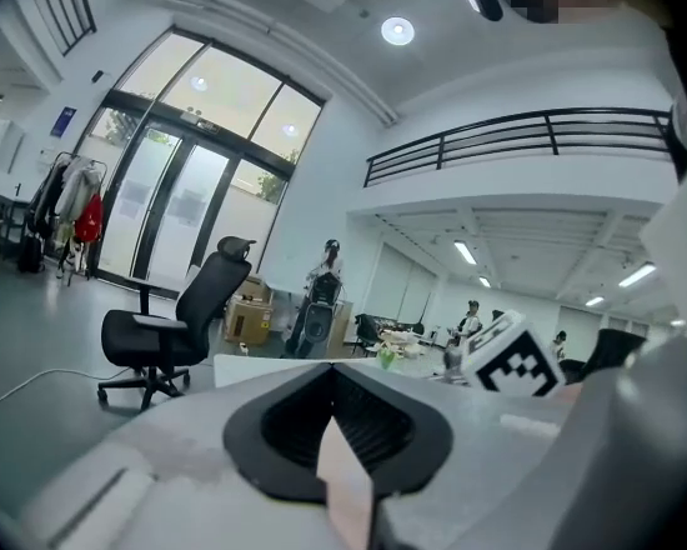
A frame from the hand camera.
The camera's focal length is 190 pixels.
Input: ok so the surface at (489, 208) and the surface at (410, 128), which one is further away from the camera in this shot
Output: the surface at (410, 128)
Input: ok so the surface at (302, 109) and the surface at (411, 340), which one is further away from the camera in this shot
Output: the surface at (411, 340)
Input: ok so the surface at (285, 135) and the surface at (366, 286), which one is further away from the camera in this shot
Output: the surface at (366, 286)
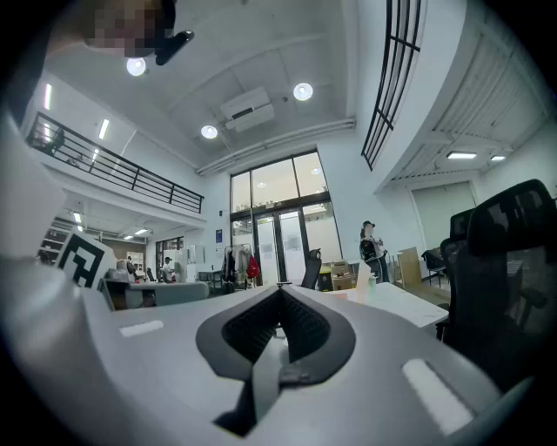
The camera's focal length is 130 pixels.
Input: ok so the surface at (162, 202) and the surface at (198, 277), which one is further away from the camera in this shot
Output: the surface at (198, 277)
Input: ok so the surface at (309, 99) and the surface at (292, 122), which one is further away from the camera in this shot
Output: the surface at (292, 122)
